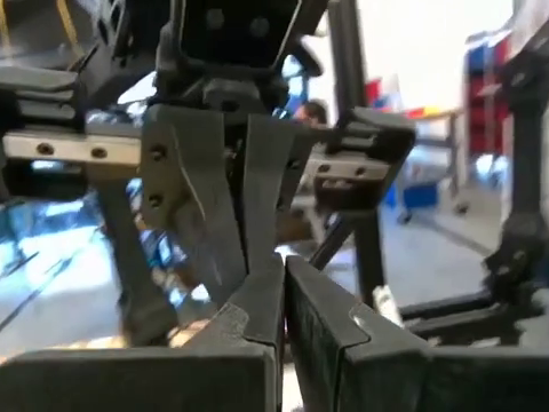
Where along the depth axis is the surface at (483,160), counting from the camera? Give it in mm. Answer in JSON. Answer: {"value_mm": 3801}
Can you measure the surface at (320,388) to the surface at (483,160)? Give it in mm. Answer in JSON. Answer: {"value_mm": 4280}
What's the distance to the surface at (79,160) from the camera position? Give it in mm. Answer in JSON. Answer: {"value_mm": 176}
